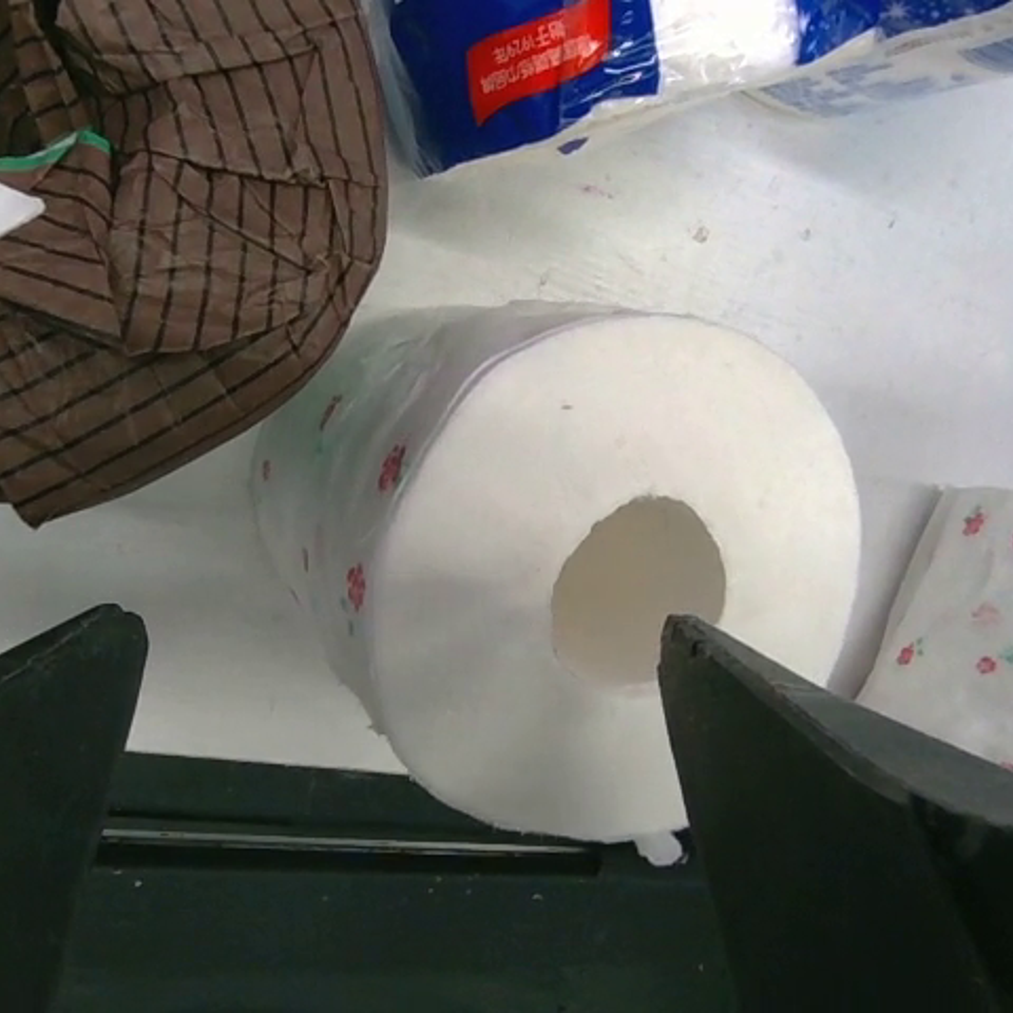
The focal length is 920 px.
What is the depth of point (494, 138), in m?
0.187
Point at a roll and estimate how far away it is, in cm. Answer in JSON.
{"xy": [551, 473], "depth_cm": 16.4}
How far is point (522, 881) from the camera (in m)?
0.328
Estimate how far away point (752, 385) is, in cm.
17.6
